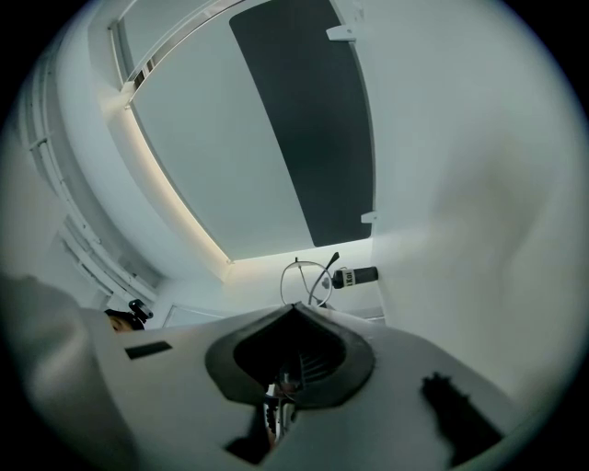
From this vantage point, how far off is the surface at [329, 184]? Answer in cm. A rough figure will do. 41 centimeters
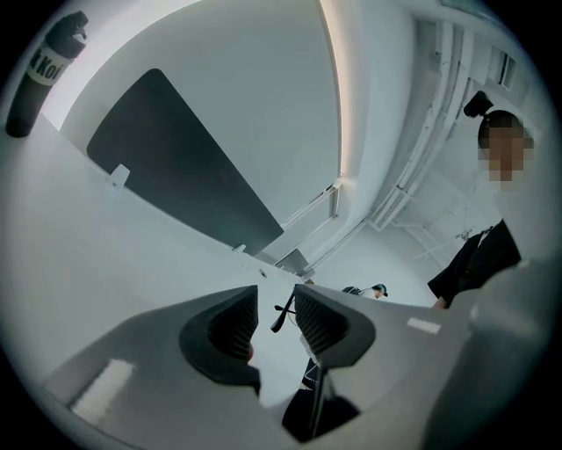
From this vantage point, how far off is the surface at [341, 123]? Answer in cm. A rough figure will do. 68 centimeters
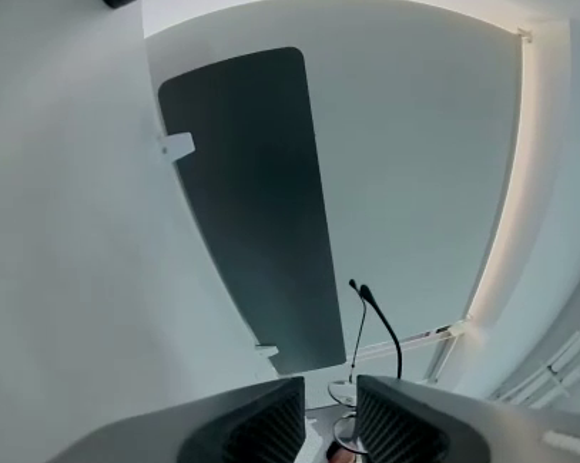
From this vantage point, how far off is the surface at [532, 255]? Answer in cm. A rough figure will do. 50 centimeters
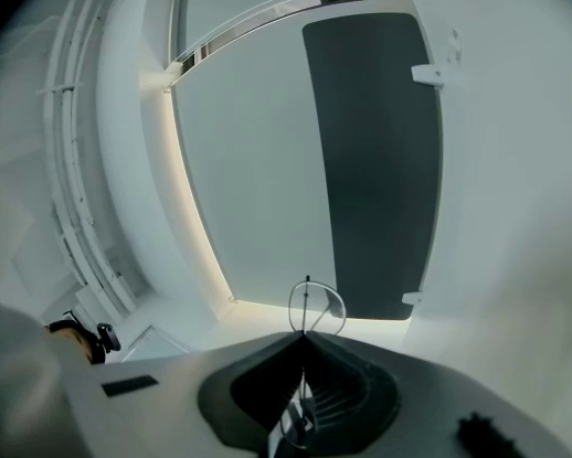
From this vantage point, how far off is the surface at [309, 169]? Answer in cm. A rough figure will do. 54 centimeters
